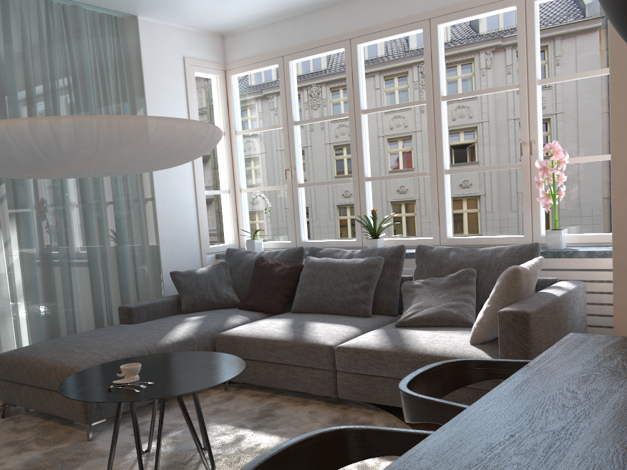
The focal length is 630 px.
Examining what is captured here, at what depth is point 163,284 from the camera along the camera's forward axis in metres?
5.27

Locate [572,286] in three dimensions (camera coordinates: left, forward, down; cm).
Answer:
(-144, 352, 29)

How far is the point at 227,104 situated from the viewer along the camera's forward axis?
5930mm

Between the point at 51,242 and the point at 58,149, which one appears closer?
the point at 58,149

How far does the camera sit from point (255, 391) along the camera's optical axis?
409 cm

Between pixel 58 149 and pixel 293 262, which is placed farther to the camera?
pixel 293 262

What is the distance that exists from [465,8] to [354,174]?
146 centimetres

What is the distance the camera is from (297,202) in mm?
5542

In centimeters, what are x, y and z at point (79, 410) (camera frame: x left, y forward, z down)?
(127, 339, 96)

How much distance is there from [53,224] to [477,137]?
5849 cm

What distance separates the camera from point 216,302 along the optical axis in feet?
15.9

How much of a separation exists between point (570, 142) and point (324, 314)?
55.7 m

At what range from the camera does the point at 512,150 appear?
5789 centimetres

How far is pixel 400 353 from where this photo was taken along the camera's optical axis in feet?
10.8

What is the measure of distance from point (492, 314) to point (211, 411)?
1.74 meters

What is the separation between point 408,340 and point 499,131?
58.4 metres

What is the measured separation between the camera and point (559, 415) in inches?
57.2

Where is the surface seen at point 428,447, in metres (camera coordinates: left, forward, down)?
(-0.24, 1.31, 0.45)

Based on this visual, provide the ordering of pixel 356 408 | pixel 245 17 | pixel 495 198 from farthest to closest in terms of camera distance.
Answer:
pixel 495 198, pixel 245 17, pixel 356 408

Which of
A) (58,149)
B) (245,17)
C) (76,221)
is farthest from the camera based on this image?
(245,17)

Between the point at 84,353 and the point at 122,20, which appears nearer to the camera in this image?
the point at 84,353

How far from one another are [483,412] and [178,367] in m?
1.84

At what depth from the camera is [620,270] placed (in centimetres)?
315
